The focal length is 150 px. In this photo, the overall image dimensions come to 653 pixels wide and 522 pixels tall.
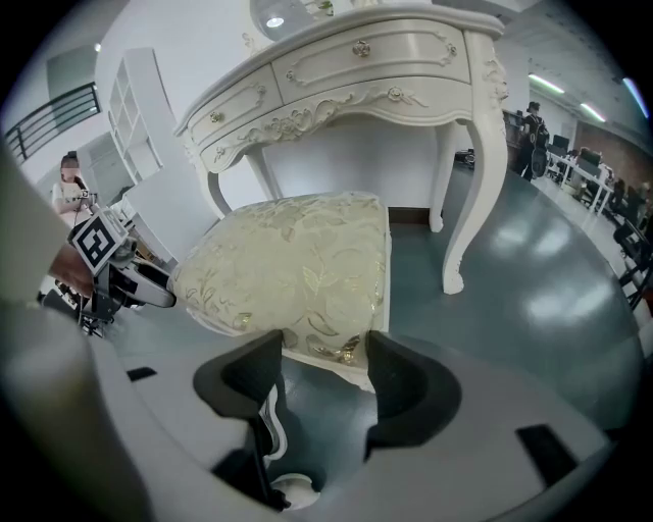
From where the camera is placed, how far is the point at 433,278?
0.545 metres

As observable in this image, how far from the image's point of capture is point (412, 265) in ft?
2.027

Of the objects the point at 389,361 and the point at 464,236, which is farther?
the point at 464,236

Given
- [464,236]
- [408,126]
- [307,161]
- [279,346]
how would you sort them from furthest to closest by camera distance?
[307,161], [408,126], [464,236], [279,346]

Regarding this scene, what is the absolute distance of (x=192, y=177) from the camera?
924 millimetres

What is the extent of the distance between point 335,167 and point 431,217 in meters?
0.549

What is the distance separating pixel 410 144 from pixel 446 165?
0.590 feet

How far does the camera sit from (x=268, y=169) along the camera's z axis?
2.752ft

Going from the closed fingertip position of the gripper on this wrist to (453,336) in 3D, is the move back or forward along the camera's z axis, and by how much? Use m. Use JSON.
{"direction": "forward", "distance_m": 0.280}

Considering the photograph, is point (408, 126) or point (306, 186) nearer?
point (408, 126)

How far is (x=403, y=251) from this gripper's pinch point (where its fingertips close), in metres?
0.701

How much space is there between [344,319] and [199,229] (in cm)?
147.0

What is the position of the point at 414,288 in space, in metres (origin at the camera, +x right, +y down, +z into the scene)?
(0.364, 0.112, 0.551)

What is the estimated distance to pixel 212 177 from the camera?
0.507m

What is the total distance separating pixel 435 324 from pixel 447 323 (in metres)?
0.045

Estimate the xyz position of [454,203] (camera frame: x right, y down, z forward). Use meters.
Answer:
(0.817, -0.353, 0.751)

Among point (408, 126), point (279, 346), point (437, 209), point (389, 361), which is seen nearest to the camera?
point (389, 361)

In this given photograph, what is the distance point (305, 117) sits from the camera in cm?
27.7

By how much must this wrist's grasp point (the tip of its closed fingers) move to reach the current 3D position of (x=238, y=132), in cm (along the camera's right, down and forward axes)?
(-23.2, -41.4, 21.8)

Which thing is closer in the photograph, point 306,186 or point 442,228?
point 442,228

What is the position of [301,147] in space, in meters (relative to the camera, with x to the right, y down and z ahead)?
(-0.112, -0.586, 0.689)

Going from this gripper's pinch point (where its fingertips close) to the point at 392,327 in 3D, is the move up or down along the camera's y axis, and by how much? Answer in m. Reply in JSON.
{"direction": "down", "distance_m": 0.186}

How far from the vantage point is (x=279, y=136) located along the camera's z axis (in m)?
0.320

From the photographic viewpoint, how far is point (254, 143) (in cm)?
34.8

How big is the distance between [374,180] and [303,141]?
1.365 feet

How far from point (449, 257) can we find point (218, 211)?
0.903 meters

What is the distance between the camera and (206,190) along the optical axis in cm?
51.6
